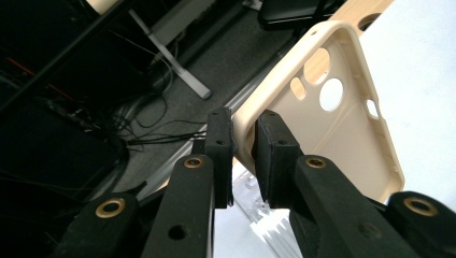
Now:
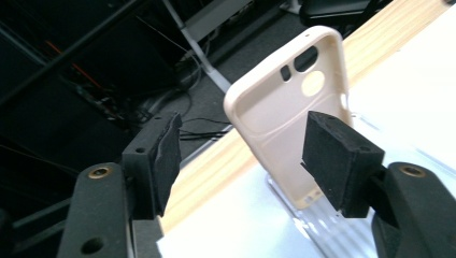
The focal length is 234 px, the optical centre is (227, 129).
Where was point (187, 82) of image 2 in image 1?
[160, 85]
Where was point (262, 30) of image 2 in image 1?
[228, 28]
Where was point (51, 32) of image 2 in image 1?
[11, 49]
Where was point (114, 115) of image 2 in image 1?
[90, 126]
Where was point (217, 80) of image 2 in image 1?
[190, 81]
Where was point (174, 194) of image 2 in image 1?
hidden
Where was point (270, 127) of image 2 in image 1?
hidden
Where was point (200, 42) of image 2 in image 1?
[168, 45]
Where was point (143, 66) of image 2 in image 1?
[114, 74]
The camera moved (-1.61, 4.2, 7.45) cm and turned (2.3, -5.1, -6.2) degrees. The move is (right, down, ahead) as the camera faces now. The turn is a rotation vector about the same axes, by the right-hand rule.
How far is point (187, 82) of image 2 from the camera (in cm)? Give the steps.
In image 1: (160, 85)
Lens distortion: small
Corrected for the turn = (160, 85) rotated by (-2.3, 5.1, 6.2) degrees = (187, 90)
Shift in y = 90 - 82 = 8 px, too small to triangulate
Estimated depth ≈ 170.4 cm
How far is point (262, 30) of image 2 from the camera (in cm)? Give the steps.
In image 1: (228, 28)
Lens distortion: small
Corrected for the turn = (228, 28) rotated by (-2.3, 5.1, 6.2) degrees = (259, 40)
Shift in y = 40 - 30 = 10 px
Pixels from centre = 40 - 129 = -89 px
Depth = (focal length · move down - pixels from centre · move ahead) / shift = (234 · 4.2 - (-89) · 7.45) / 10 = (982.8 - (-663.05)) / 10 = 1645.85 / 10 = 164.6 cm
